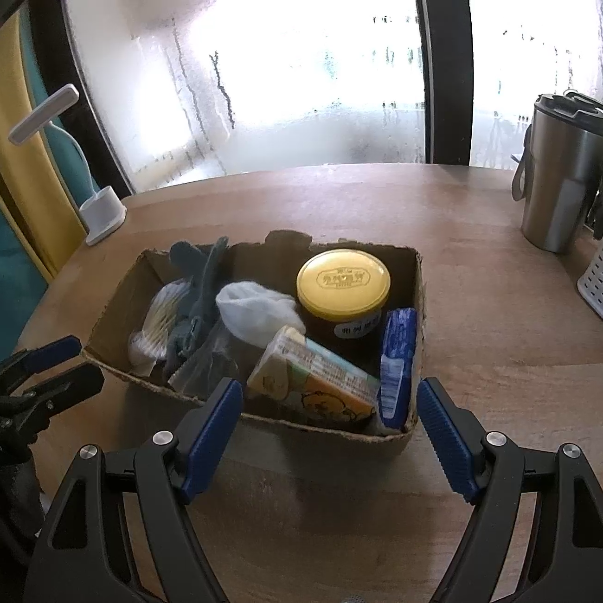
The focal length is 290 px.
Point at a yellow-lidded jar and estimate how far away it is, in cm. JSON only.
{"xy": [343, 283], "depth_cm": 17.1}
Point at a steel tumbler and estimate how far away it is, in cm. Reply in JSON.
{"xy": [561, 176], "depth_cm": 18.5}
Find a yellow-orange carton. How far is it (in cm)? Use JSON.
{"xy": [315, 381], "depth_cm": 13.7}
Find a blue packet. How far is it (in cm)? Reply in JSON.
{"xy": [398, 362], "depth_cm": 14.2}
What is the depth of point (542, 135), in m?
0.178
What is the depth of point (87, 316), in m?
0.303
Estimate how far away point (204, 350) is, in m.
0.174
